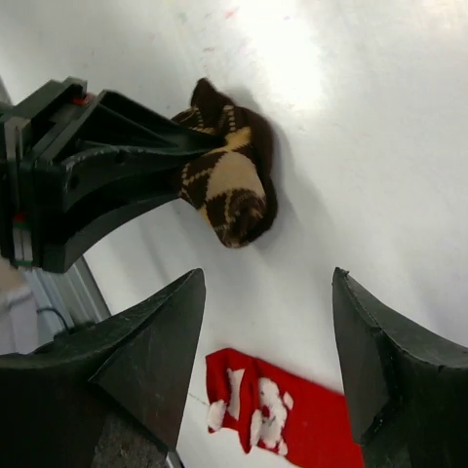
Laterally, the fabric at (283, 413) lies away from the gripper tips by 0.3 in to the right.
